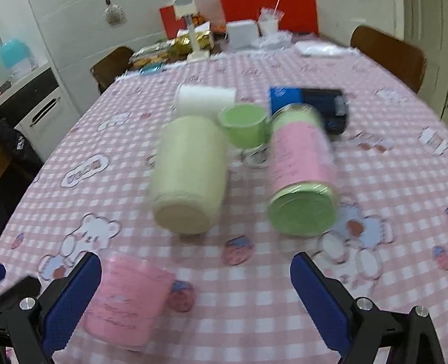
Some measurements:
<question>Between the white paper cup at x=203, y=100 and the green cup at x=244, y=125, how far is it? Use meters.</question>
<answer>About 0.088 m apart.</answer>
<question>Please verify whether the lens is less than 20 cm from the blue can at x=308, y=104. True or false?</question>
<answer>false</answer>
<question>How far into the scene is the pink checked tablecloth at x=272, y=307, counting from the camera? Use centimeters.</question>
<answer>It's 17.2 cm away.</answer>
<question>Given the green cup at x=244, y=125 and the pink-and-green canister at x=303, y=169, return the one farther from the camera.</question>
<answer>That's the green cup.</answer>
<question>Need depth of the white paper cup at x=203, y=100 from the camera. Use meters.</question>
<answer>The camera is 0.334 m from the white paper cup at x=203, y=100.</answer>
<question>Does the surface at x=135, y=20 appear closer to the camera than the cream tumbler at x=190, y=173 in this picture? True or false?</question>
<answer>false</answer>
